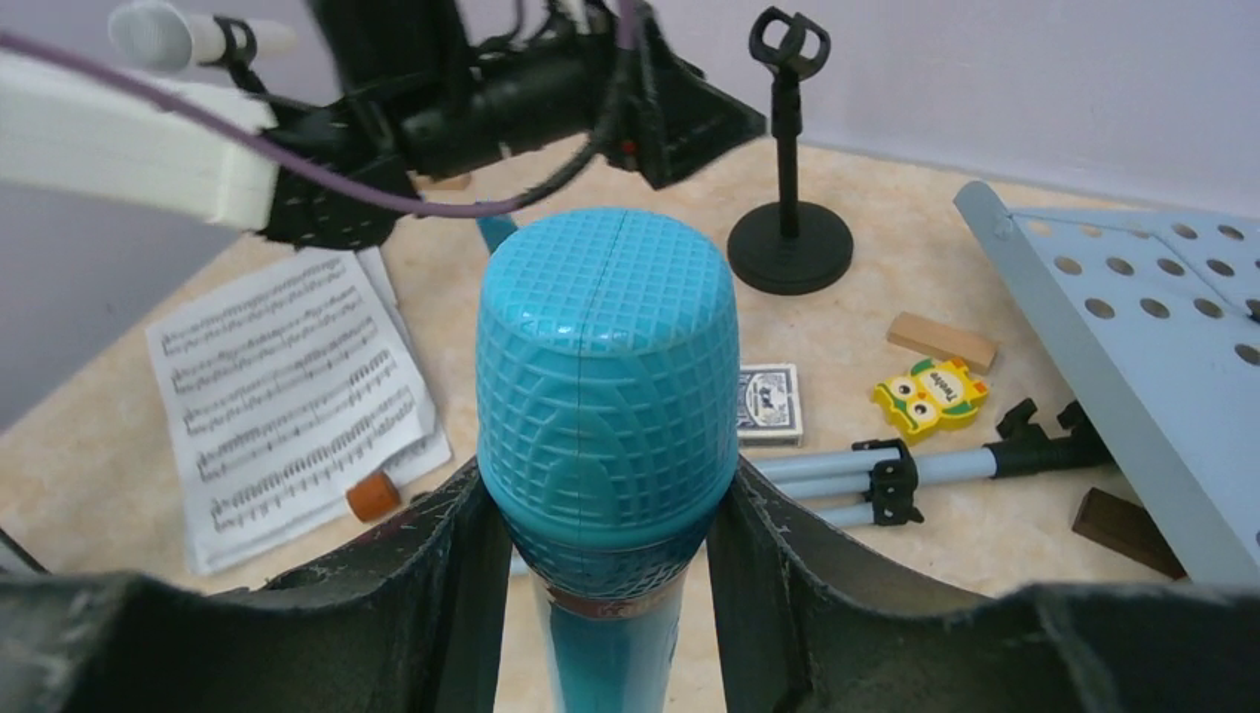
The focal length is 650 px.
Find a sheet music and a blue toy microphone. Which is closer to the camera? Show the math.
Sheet music: at (290, 382), depth: about 57.5 cm
Blue toy microphone: at (605, 320), depth: about 8.2 cm
Comparison: 8.2 < 57.5
Closer to the camera: blue toy microphone
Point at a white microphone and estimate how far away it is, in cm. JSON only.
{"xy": [168, 37], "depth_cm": 46.3}
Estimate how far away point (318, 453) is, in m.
0.530
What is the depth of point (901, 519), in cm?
40.9
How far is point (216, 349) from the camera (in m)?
0.600
